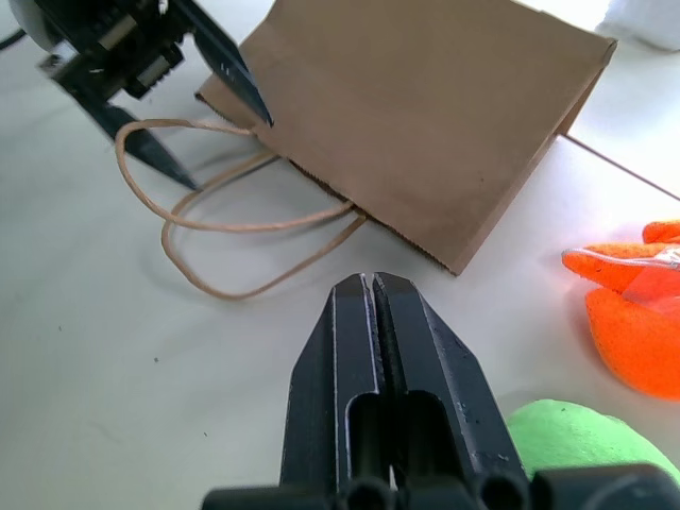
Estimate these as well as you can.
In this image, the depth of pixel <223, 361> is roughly 7.7 inches.
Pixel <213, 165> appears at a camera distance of 10.2 inches.
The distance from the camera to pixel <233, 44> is 8.1 inches.
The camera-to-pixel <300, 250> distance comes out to 9.0 inches.
